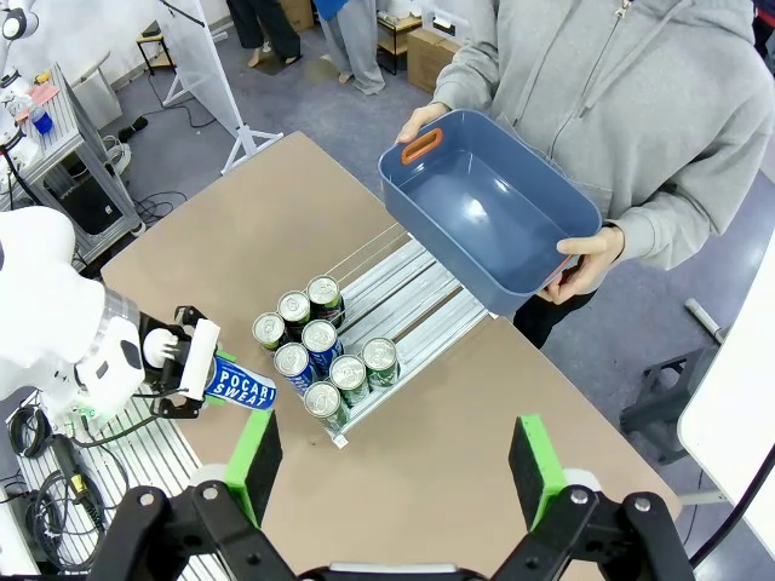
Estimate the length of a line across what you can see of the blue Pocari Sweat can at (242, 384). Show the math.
Actual size ~ 4.7 cm
Edge pixels: (236, 403), (247, 369)
Size in the image = sqrt((247 - 236)**2 + (403 - 369)**2) = 36 px
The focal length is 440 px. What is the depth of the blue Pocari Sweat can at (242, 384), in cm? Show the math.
Distance from the camera = focal length * actual size / size in the image = 440 * 4.7 / 36 = 57.4 cm
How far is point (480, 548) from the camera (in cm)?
62.0
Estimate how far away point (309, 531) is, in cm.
64.1
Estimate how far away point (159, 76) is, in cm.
257.5
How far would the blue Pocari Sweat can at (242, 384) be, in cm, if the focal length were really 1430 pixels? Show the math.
Distance from the camera = focal length * actual size / size in the image = 1430 * 4.7 / 36 = 186.7 cm
